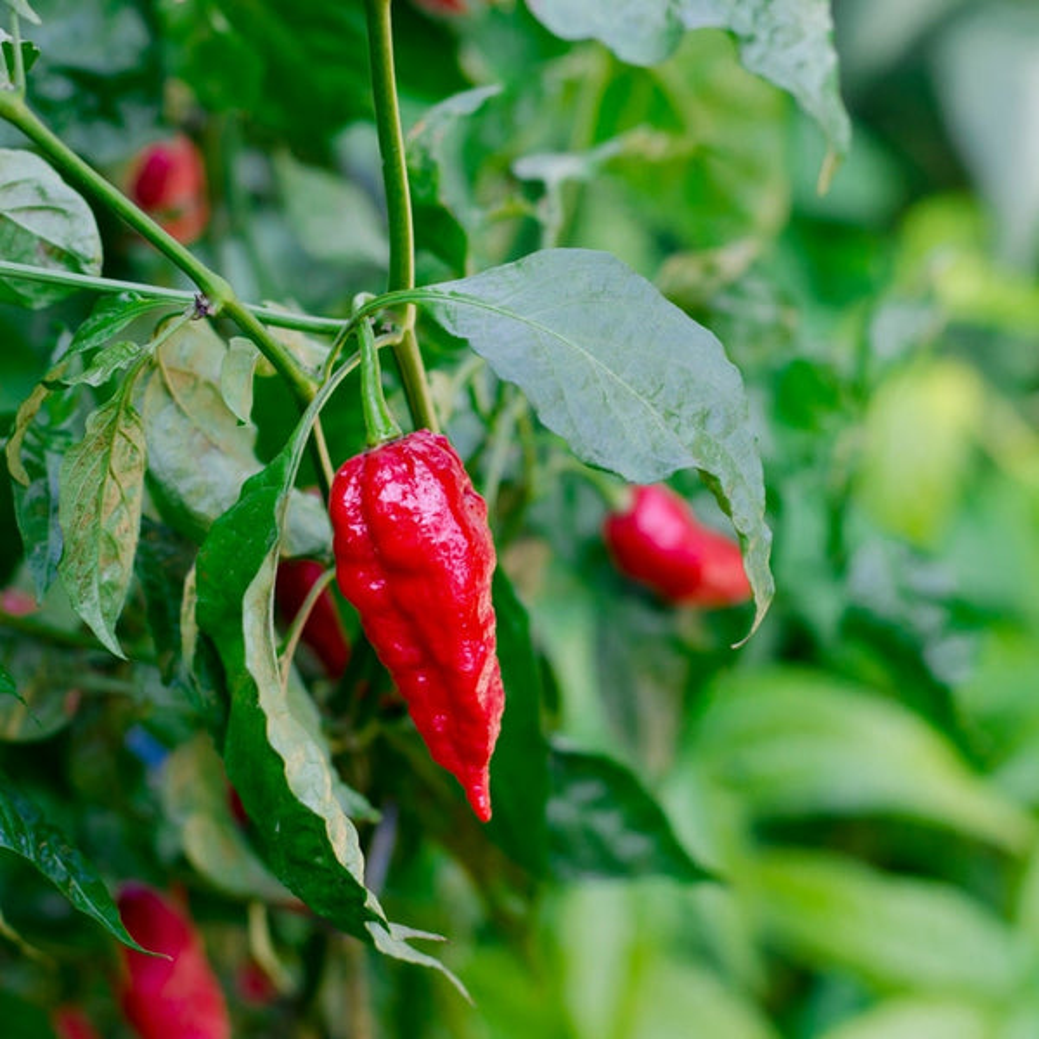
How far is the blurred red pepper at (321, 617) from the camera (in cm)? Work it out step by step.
Opposite edges: (292, 559), (330, 679)
Actual size ≈ 2.6 cm
Apparent size = √((330 − 292)² + (679 − 559)²) = 126 px
Focal length ≈ 4070 px
Depth = focal length × actual size / apparent size = 4070 × 2.6 / 126 = 84.0 cm
